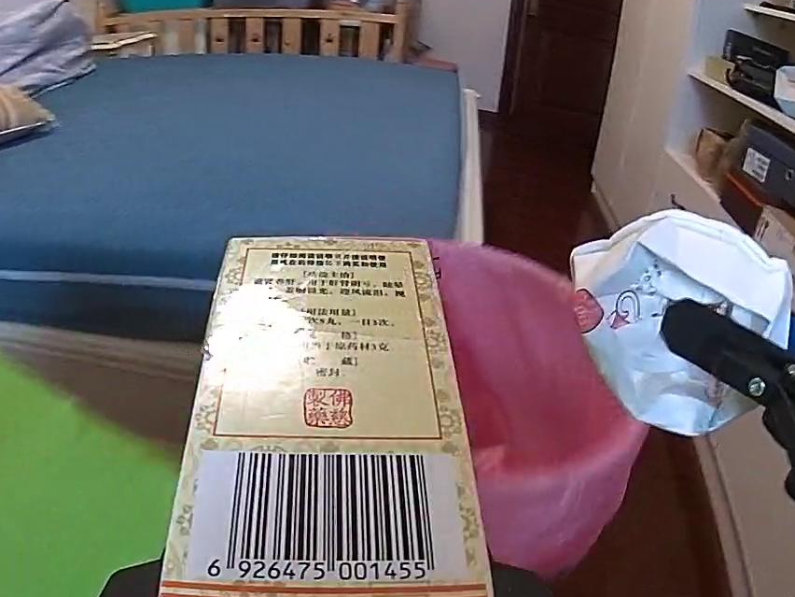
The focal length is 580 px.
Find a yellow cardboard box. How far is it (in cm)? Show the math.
Location: (329, 435)
Edges: (181, 469), (471, 469)
Size in the image = 471 - 181 = 290 px
True size ~ 4.8 cm
Depth = focal length * true size / size in the image = 580 * 4.8 / 290 = 9.6 cm
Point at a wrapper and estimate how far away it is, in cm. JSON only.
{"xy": [643, 351], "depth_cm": 15.8}
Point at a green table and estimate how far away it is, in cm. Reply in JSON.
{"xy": [3, 511], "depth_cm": 23.3}
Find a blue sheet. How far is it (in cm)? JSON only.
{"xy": [189, 155], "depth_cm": 96.4}
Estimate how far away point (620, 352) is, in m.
0.16
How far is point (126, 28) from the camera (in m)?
2.77
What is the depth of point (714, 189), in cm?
128.4
